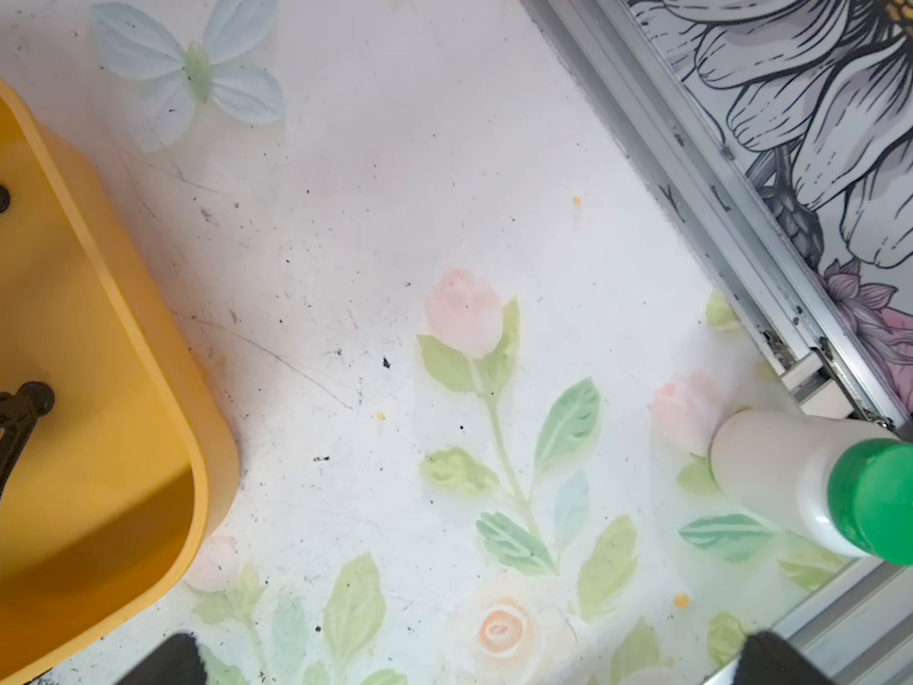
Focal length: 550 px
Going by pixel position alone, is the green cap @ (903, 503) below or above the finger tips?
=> above
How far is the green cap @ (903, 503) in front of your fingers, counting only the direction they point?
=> approximately 8.5 centimeters
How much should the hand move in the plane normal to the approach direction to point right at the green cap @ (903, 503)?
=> 15.3 centimeters right, 4.3 centimeters down
